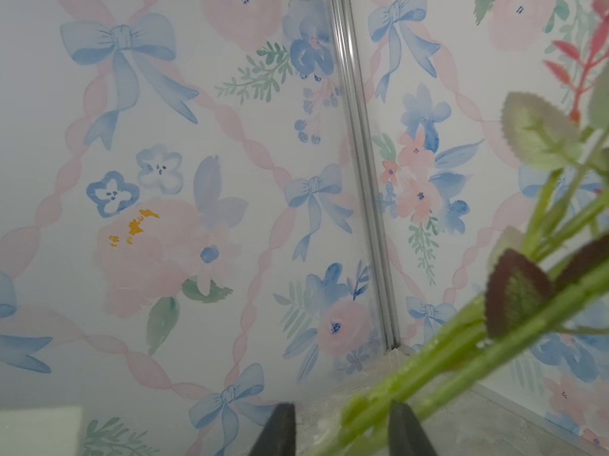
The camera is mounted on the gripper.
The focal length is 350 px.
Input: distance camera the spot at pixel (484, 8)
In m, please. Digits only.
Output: 0.473
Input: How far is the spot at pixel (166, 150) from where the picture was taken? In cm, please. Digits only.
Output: 58.9
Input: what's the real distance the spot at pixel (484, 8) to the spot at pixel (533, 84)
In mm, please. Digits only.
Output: 128
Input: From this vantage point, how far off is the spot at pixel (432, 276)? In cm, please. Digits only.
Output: 69.3
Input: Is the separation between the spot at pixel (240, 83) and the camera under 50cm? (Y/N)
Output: N
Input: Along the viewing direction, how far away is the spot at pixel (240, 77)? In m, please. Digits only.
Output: 0.635
